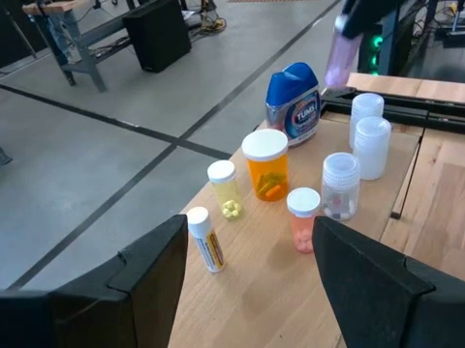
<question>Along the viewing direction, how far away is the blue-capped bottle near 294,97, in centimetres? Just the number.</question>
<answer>35.5</answer>
